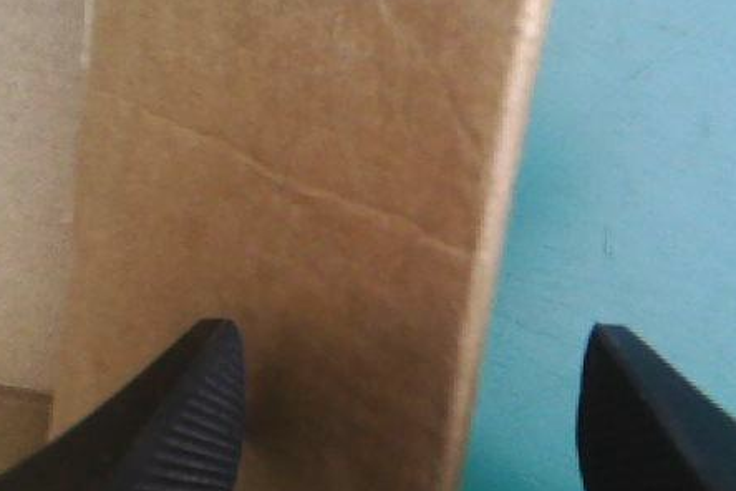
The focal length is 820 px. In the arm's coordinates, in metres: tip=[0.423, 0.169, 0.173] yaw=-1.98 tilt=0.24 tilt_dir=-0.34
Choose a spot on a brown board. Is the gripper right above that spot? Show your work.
Brown board: pixel (314, 158)
Where the gripper would land: (411, 380)
Error right in the image ≈ -0.015 m
Error up in the image ≈ 0.033 m
Image right, in the arm's axes = (cos(yaw), sin(yaw)) = (cos(-1.98), sin(-1.98)) = (-0.398, -0.917)
Image up, in the arm's axes = (-sin(yaw), cos(yaw)) = (0.917, -0.398)
Move = error right * image right + error up * image up = -0.015 * (-0.398, -0.917) + 0.033 * (0.917, -0.398) = (0.036, 0.001) m
New position = tip + move = (0.423, 0.169) + (0.036, 0.001) = (0.459, 0.170) m
Length of the move = sqrt(0.036^2 + 0.001^2) = 0.036 m
Lined up (within 0.02 m)? 0.036 >= 0.02, so no
